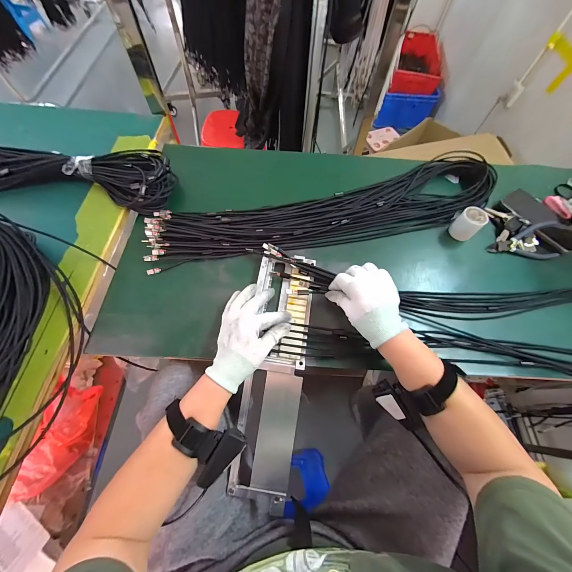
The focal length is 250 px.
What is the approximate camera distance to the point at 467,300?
472 mm

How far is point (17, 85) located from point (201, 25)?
4.187ft

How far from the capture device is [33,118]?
0.611 m

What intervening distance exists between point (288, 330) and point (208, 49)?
1.644 metres

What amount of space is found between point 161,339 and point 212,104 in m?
2.152

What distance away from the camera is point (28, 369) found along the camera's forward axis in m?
0.372

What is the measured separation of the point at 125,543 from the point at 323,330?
339 millimetres

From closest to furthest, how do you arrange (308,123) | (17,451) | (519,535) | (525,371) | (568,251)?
(519,535), (17,451), (525,371), (568,251), (308,123)

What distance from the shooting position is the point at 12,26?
1.529 metres

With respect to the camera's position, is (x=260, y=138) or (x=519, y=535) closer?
(x=519, y=535)

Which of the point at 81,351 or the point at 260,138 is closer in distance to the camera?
the point at 81,351

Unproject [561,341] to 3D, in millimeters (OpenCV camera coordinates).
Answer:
(542, 110, 495)

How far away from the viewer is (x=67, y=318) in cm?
40.3

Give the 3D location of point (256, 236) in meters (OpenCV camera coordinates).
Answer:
(-0.057, -0.096, 0.488)

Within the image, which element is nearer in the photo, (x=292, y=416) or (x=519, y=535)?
(x=519, y=535)

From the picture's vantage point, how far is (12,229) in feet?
1.262

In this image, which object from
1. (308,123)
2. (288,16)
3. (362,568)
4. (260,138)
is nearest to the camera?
(362,568)

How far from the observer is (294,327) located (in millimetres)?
422

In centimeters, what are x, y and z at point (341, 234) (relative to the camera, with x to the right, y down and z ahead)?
(11.1, -10.3, 49.8)

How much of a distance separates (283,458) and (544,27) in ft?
5.750

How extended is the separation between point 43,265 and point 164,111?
47.6 centimetres

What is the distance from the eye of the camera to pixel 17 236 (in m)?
0.388

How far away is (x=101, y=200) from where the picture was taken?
50.2 cm
